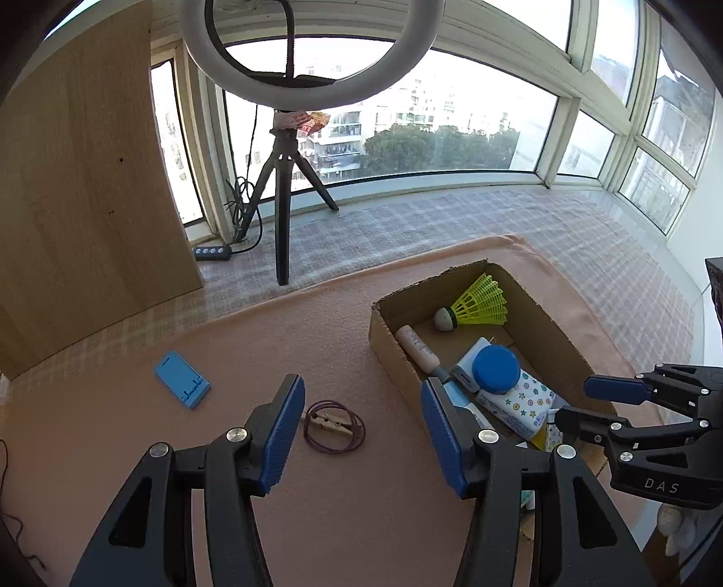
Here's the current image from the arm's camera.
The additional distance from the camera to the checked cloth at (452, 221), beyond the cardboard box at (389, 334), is 10.4in.
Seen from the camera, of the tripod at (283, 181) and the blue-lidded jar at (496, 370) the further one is the tripod.
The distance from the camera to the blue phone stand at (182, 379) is 10.6in.
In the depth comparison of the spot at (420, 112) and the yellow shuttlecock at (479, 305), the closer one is the yellow shuttlecock at (479, 305).
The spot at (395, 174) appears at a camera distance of 22.7in.
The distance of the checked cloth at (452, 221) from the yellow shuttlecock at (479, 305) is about 10.6in.
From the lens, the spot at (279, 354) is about 12.1in away.
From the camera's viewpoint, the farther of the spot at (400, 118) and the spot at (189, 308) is the spot at (400, 118).
